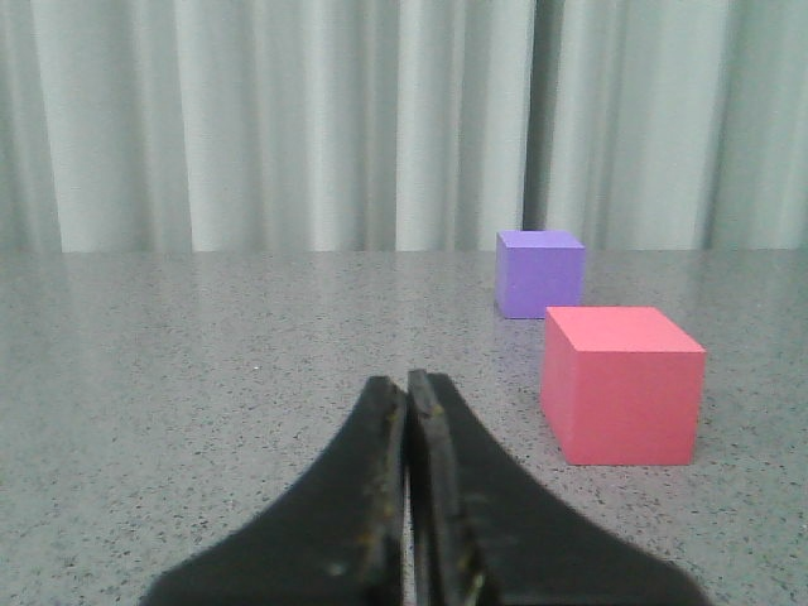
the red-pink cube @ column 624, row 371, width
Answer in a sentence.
The width across the red-pink cube @ column 624, row 371 works out to 8.1cm.
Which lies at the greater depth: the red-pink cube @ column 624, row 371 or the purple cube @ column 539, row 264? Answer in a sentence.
Comparing the purple cube @ column 539, row 264 and the red-pink cube @ column 624, row 371, the more distant object is the purple cube.
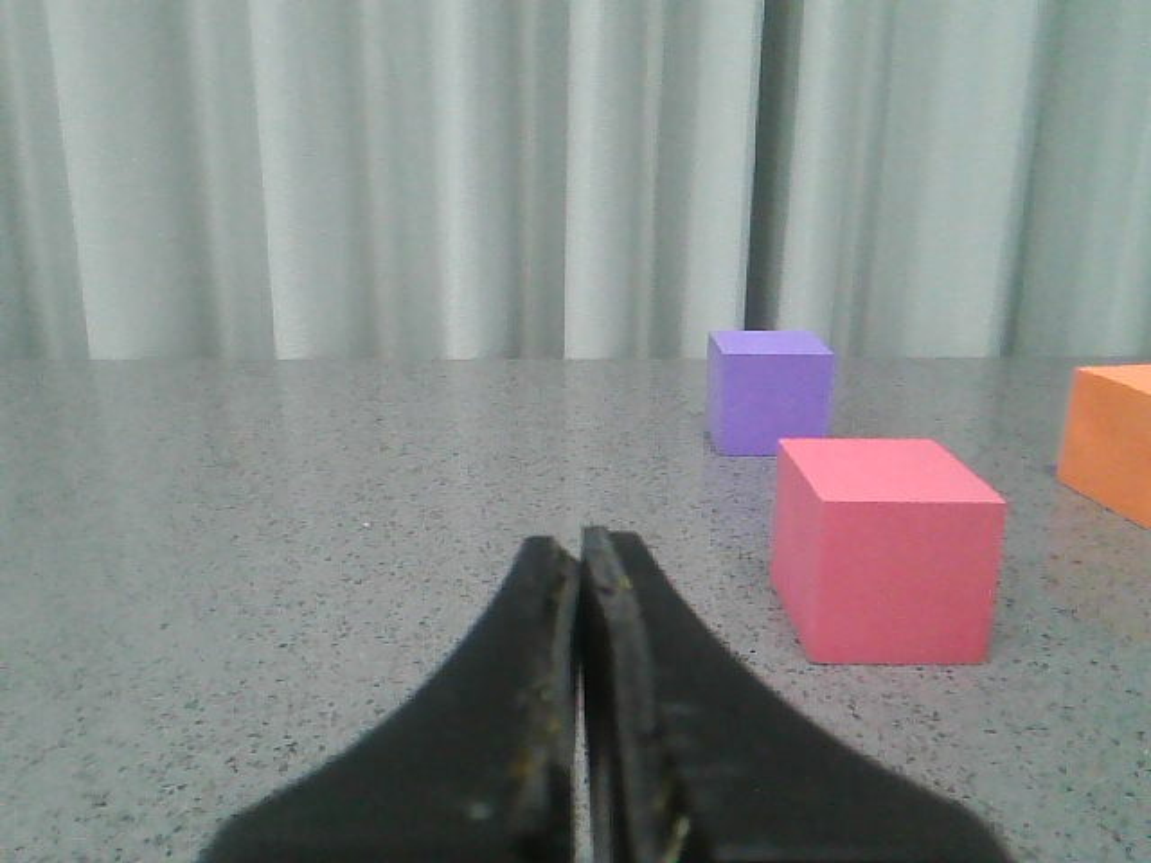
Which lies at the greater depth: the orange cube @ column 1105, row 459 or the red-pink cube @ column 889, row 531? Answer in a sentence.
Comparing the red-pink cube @ column 889, row 531 and the orange cube @ column 1105, row 459, the more distant object is the orange cube.
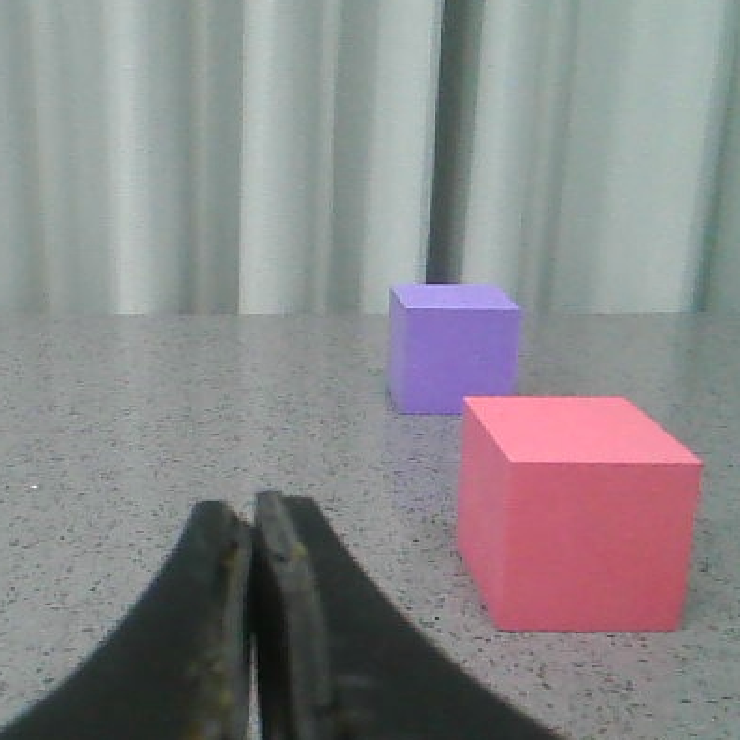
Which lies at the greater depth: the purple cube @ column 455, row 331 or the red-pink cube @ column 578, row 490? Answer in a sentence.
Comparing the red-pink cube @ column 578, row 490 and the purple cube @ column 455, row 331, the more distant object is the purple cube.
